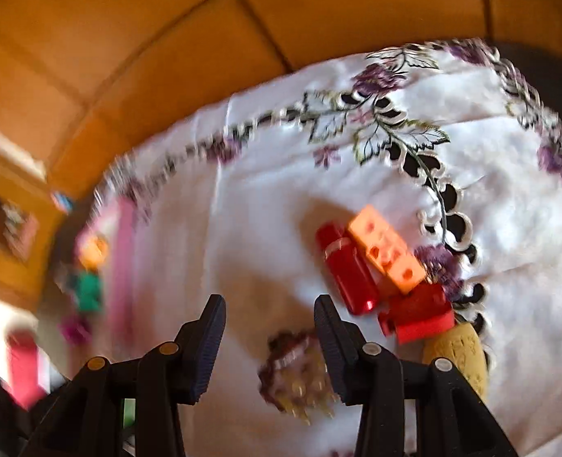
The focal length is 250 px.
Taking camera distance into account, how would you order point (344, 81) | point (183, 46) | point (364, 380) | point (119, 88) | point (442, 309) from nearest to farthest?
1. point (364, 380)
2. point (442, 309)
3. point (344, 81)
4. point (183, 46)
5. point (119, 88)

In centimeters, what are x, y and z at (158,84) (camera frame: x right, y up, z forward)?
(-22.5, 27.2, 37.2)

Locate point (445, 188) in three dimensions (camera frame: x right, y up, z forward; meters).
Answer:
(0.135, 0.033, 0.171)

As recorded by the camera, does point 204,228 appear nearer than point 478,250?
No

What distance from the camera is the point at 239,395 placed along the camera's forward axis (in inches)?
6.82

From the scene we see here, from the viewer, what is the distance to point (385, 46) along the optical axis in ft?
0.979

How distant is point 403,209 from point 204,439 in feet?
0.878

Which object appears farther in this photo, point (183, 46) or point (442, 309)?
point (183, 46)

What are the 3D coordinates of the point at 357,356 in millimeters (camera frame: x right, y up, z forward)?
(26, -43, 75)

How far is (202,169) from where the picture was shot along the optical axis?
0.314 metres

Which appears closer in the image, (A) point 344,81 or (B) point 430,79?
(B) point 430,79

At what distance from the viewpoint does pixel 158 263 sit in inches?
10.99

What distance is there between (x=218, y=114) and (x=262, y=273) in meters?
0.276

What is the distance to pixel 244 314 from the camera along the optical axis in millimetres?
205

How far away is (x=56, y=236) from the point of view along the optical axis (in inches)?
28.40

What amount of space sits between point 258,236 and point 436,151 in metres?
0.183

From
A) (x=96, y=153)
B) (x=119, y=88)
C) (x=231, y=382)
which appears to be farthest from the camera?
(x=96, y=153)

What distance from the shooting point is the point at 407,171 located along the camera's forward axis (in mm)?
191

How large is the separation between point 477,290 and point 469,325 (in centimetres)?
3.1

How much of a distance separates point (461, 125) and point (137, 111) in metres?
0.552

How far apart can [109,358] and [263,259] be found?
0.274 meters

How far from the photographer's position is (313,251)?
0.203 metres

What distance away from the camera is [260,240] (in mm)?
229
